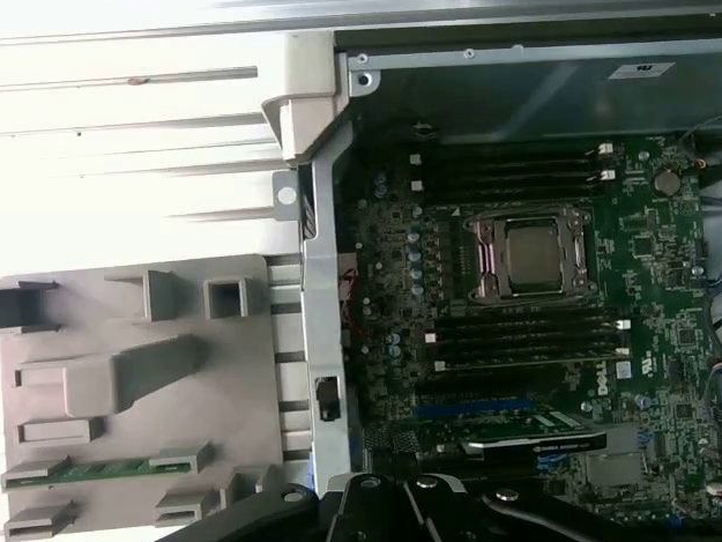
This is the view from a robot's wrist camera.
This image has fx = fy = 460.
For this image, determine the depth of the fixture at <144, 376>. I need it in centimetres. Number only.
26.3
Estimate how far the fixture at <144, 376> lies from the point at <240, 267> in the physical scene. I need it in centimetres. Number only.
12.7
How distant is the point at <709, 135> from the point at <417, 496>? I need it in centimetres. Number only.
41.4
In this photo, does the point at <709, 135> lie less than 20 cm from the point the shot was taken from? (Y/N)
N
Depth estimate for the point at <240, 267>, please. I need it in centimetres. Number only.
36.9
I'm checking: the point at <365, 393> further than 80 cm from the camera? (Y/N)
N
